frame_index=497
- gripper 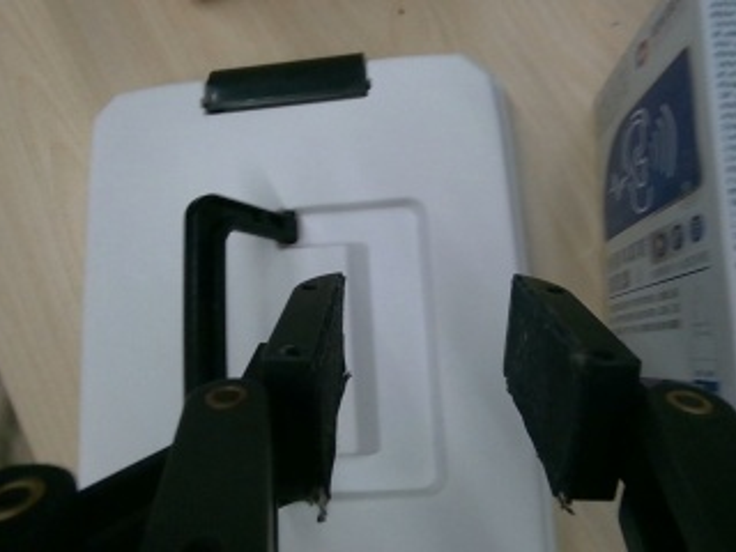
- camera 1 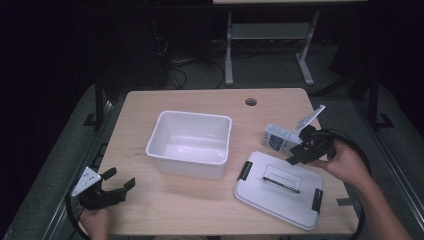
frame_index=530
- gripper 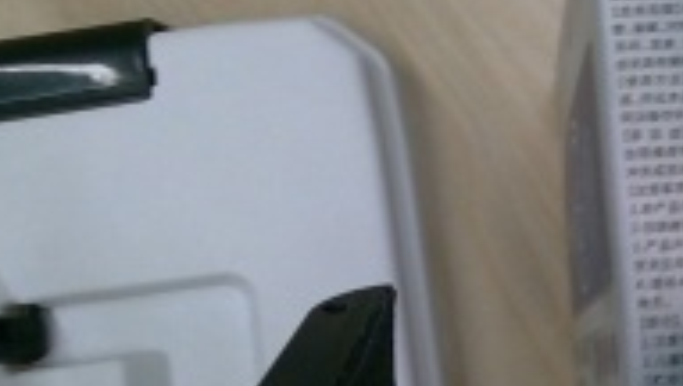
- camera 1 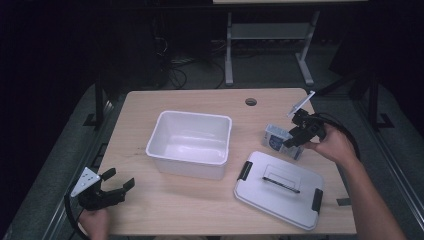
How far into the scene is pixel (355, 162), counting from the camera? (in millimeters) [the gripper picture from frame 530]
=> 186 mm.
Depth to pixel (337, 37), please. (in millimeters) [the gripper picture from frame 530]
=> 197 mm.
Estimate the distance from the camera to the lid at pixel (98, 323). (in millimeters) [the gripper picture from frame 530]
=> 194 mm.
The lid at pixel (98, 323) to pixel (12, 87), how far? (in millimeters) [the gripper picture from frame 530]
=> 59 mm.
